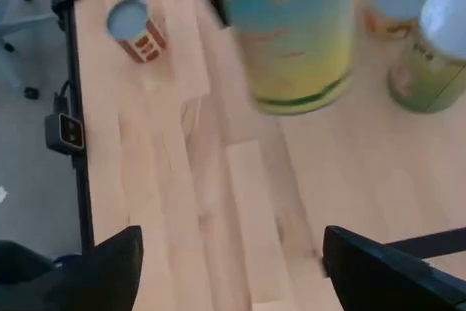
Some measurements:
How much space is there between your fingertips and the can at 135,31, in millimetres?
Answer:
About 387 millimetres from the can at 135,31.
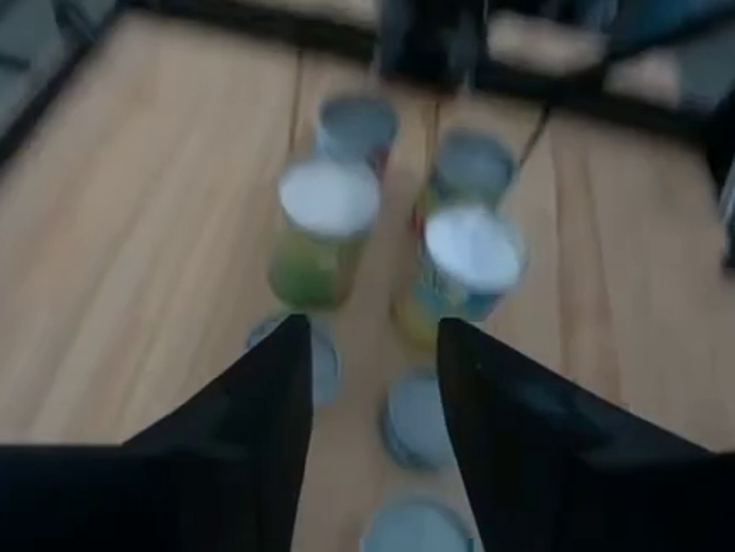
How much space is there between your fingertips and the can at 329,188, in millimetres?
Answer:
About 254 millimetres from the can at 329,188.
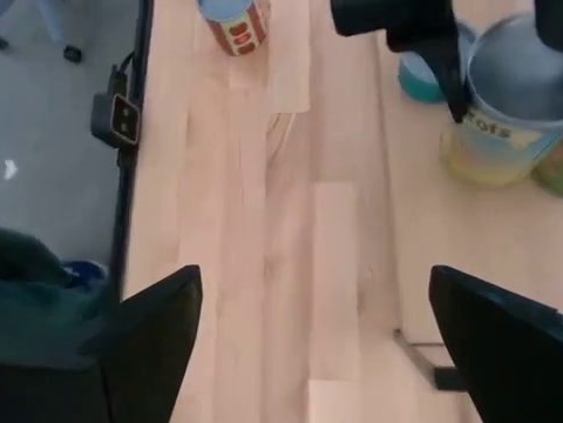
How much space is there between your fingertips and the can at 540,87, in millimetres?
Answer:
About 177 millimetres from the can at 540,87.
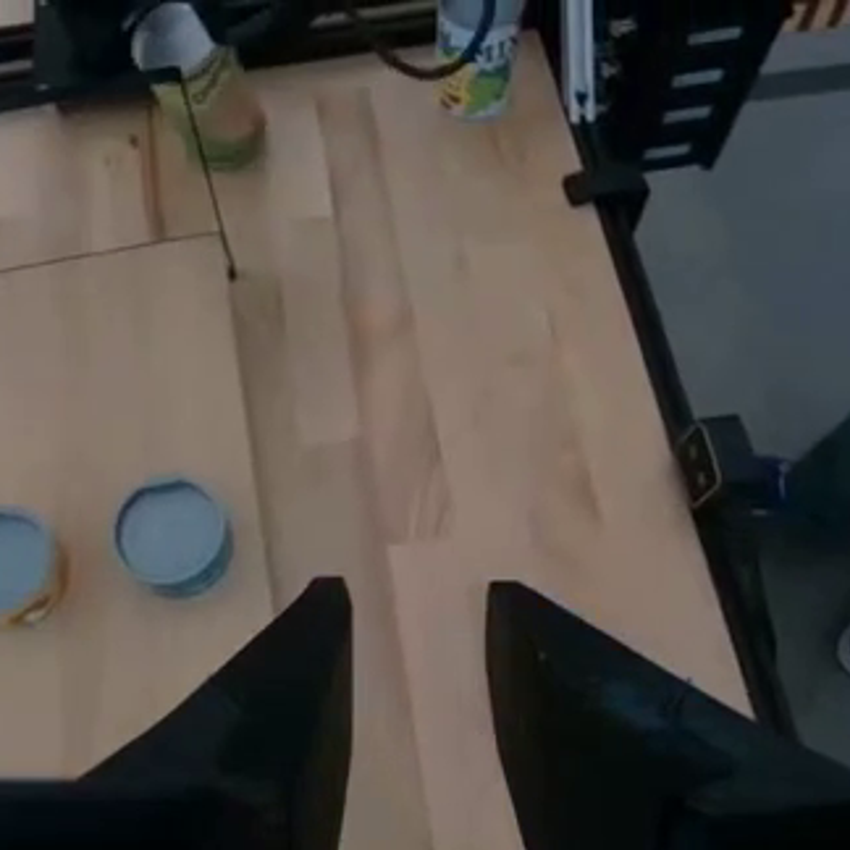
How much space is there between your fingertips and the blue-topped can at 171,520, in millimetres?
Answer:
About 397 millimetres from the blue-topped can at 171,520.
